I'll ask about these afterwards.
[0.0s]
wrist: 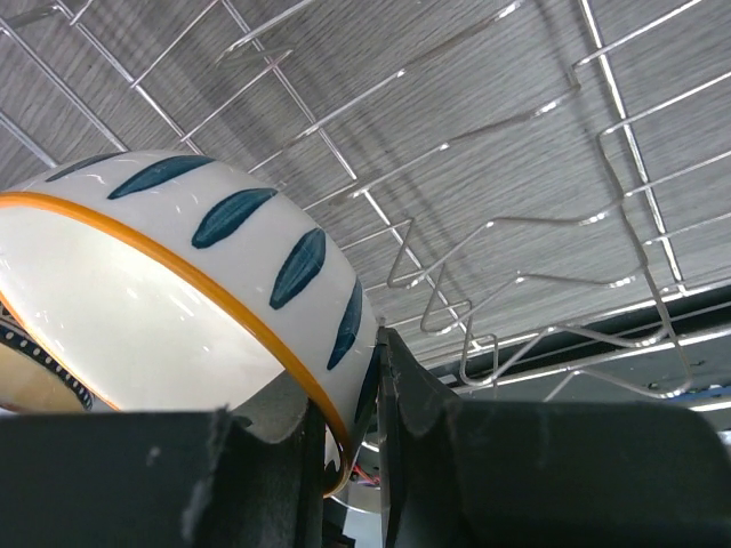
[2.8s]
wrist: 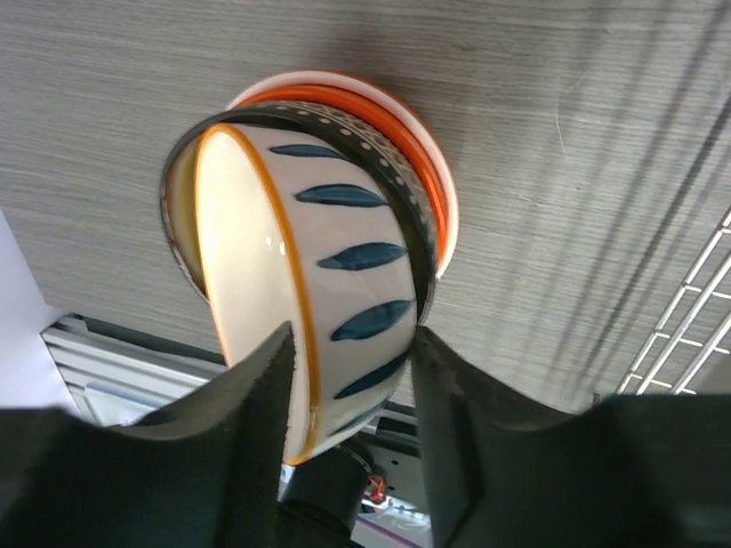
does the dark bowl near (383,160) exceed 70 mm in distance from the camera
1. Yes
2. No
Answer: 1
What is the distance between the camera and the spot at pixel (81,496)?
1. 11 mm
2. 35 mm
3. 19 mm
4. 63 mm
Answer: 2
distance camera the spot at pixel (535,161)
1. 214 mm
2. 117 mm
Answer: 1
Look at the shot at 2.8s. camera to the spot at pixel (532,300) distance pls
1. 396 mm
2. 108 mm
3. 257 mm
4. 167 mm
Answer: 3
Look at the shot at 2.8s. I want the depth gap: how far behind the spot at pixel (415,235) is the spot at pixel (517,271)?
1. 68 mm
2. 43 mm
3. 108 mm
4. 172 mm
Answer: 3
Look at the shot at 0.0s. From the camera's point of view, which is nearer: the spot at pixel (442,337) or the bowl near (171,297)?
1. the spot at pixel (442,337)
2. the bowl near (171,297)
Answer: 2
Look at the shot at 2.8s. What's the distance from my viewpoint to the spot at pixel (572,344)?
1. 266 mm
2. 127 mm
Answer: 1
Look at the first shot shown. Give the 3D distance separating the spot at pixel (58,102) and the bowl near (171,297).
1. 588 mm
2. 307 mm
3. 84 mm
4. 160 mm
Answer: 4
